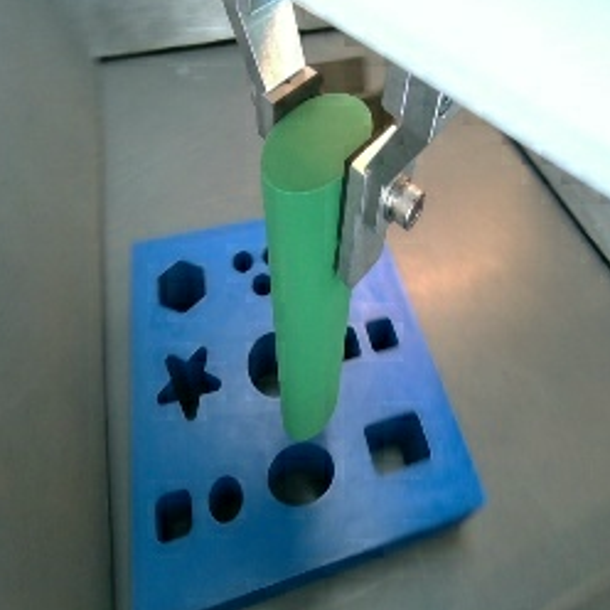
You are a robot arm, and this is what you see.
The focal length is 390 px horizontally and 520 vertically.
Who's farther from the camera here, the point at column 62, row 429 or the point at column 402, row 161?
The point at column 62, row 429.
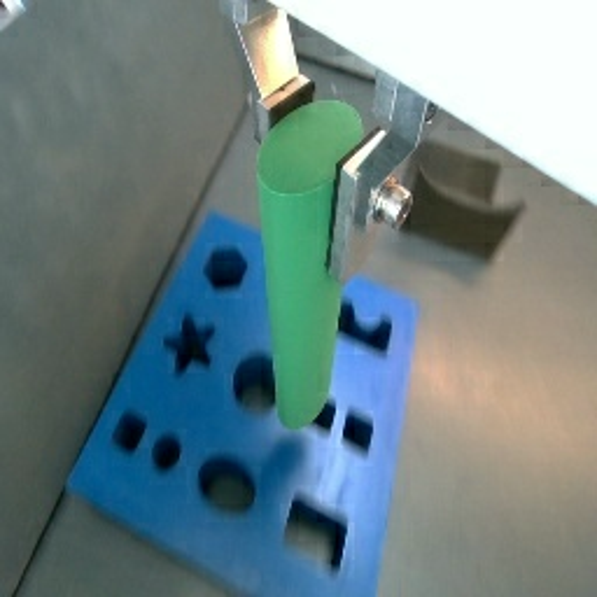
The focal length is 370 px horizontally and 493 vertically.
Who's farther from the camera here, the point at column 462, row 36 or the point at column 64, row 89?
The point at column 64, row 89.
